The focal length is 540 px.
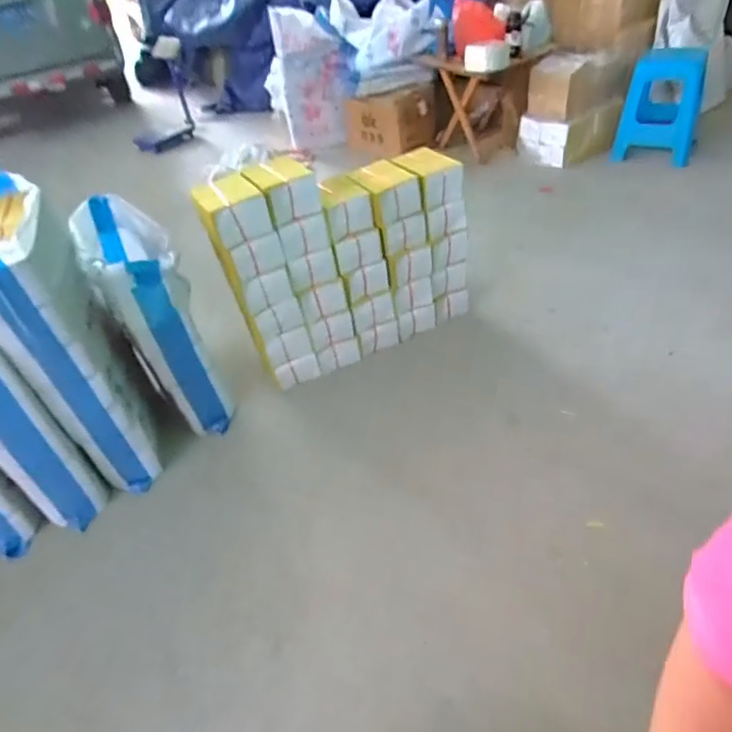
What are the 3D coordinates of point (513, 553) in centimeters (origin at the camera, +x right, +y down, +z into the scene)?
(36.5, 46.4, 133.0)

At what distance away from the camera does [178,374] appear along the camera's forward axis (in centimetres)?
156.6

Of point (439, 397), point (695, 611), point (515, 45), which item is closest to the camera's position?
point (695, 611)

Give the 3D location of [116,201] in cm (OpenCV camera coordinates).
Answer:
(-71.1, -46.9, 153.4)

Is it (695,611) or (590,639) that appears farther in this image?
(590,639)

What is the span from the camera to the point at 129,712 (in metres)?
1.111

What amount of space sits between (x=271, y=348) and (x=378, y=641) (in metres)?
0.892

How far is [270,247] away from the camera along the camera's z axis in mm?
1501

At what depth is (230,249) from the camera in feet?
4.781

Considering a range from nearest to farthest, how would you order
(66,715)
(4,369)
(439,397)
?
(66,715)
(4,369)
(439,397)

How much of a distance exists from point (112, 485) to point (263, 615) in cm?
62.6

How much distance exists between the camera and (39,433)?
133.9 cm

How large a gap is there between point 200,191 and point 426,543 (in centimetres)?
107.2

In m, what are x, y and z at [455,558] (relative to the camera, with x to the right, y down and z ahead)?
(0.223, 0.480, 1.341)

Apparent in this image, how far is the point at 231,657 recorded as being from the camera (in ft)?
3.859

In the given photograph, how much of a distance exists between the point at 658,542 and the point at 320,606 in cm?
80.8

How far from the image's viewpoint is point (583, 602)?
4.052 feet

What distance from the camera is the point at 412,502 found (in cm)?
143.1

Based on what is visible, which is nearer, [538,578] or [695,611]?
[695,611]

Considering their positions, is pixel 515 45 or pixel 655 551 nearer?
pixel 655 551

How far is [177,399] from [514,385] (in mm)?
1167

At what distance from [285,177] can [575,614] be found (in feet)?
4.274

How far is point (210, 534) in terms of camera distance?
1.395 metres
